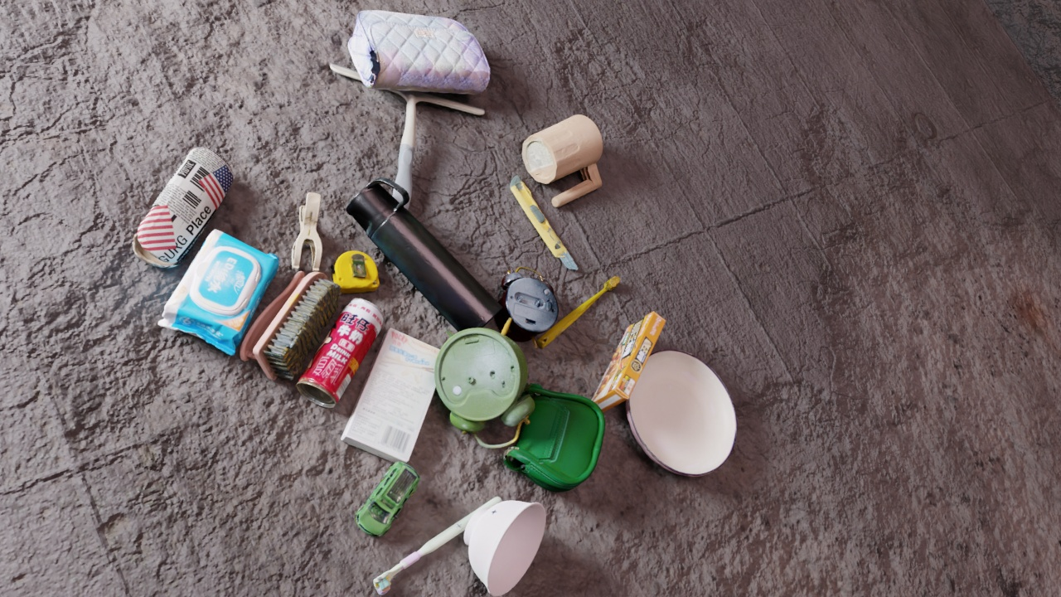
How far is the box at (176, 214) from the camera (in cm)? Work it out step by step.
Edges: (219, 156), (146, 262)
Real size across the line of sight ≈ 15.5 cm
Apparent size = √((219 - 146)² + (262 - 156)²) = 129 px
Focal length ≈ 760 px
Depth = focal length × real size / apparent size = 760 × 15.5 / 129 = 91.3 cm
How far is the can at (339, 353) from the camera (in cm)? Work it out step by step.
Edges: (374, 304), (312, 402)
Real size across the line of sight ≈ 14.3 cm
Apparent size = √((374 - 312)² + (402 - 304)²) = 116 px
Depth = focal length × real size / apparent size = 760 × 14.3 / 116 = 93.7 cm
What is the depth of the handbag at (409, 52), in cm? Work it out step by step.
Edges: (347, 47), (488, 63)
Real size across the line of sight ≈ 21.6 cm
Apparent size = √((488 - 347)² + (63 - 47)²) = 142 px
Depth = focal length × real size / apparent size = 760 × 21.6 / 142 = 115.6 cm
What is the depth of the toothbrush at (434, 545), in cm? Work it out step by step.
Edges: (376, 591), (494, 497)
Real size across the line of sight ≈ 18.2 cm
Apparent size = √((494 - 376)² + (591 - 497)²) = 151 px
Depth = focal length × real size / apparent size = 760 × 18.2 / 151 = 91.6 cm
